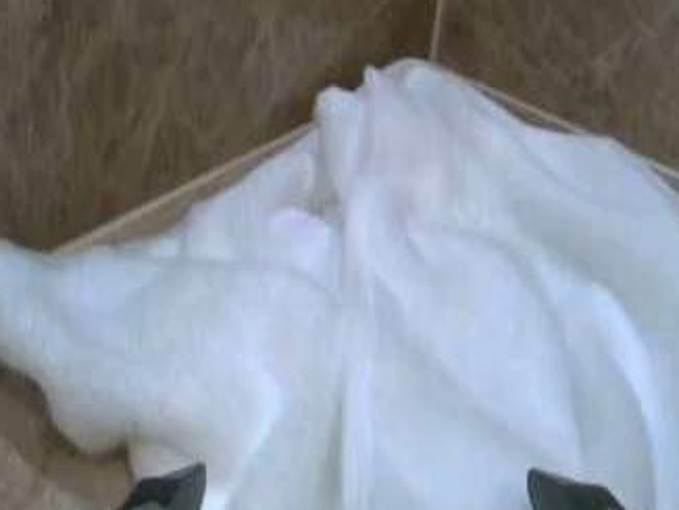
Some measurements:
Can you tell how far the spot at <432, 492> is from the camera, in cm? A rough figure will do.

roughly 22 cm

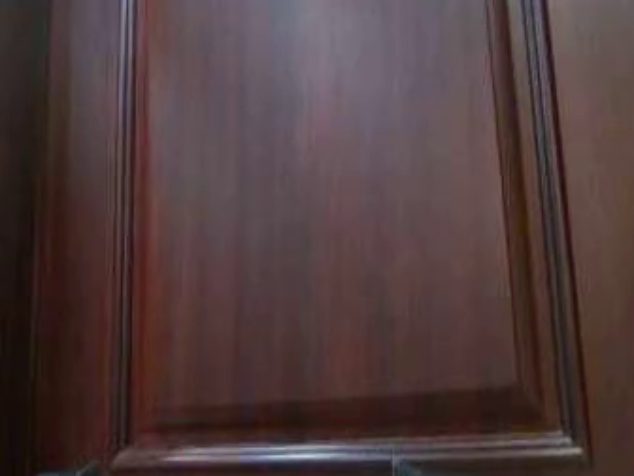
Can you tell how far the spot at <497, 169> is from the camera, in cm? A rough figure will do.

roughly 56 cm

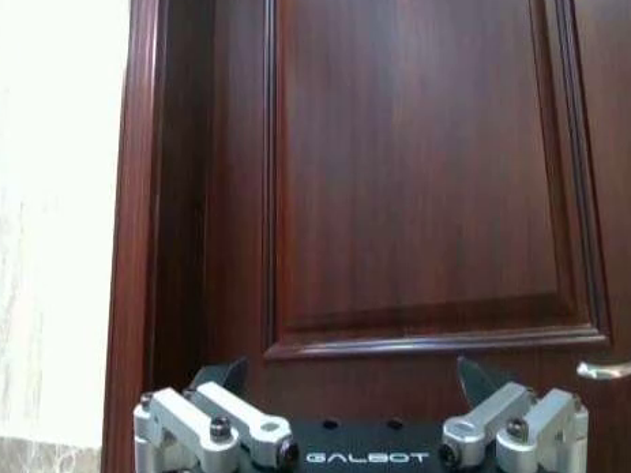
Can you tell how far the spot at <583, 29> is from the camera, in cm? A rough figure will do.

roughly 50 cm

